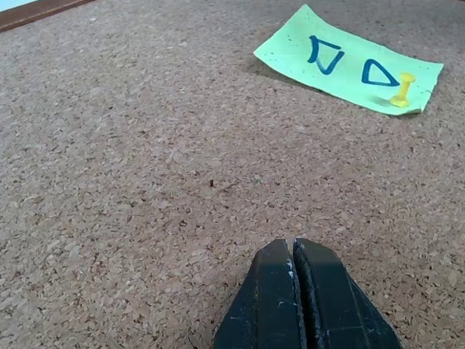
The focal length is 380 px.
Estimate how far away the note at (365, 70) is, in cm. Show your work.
Real size ≈ 7.9 cm
Opposite edges: (276, 32), (429, 98)
Size in the image = √((429 - 276)² + (98 - 32)²) = 167 px
Distance = focal length × real size / size in the image = 380 × 7.9 / 167 = 18.0 cm
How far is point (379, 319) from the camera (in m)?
0.07
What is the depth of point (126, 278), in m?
0.10
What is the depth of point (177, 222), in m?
0.12
